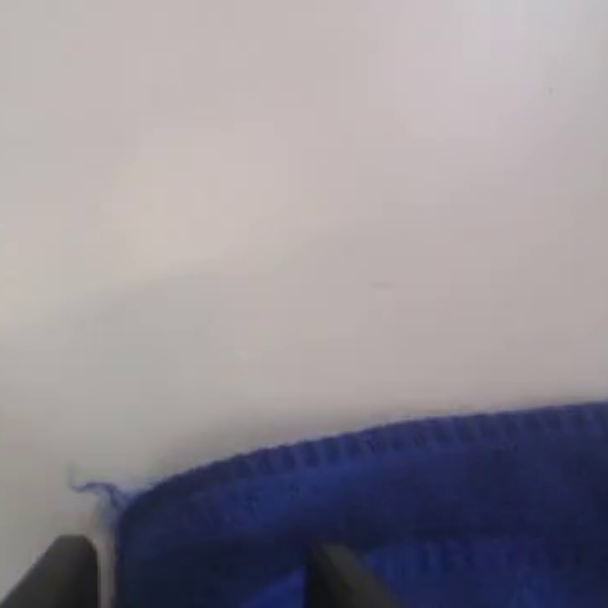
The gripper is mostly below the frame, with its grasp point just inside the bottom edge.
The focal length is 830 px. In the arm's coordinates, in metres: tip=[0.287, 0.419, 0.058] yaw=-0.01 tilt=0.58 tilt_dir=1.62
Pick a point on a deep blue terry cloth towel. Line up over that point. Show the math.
Deep blue terry cloth towel: at (554, 539)
Where the gripper would land: (190, 581)
Offset right in the picture ≈ 0.071 m
Offset up in the picture ≈ 0.010 m
Picture right, in the arm's axes = (cos(yaw), sin(yaw)) = (cos(-0.01), sin(-0.01)) = (1.000, -0.010)
Picture up, in the arm's axes = (-sin(yaw), cos(yaw)) = (0.010, 1.000)
Move = offset right * picture right + offset up * picture up = 0.071 * (1.000, -0.010) + 0.010 * (0.010, 1.000) = (0.071, 0.009) m
Target = tip + move = (0.287, 0.419) + (0.071, 0.009) = (0.358, 0.428) m
Length of the move = sqrt(0.071^2 + 0.009^2) = 0.072 m
Lined up already (within 0.02 m)? 0.072 >= 0.02, so no
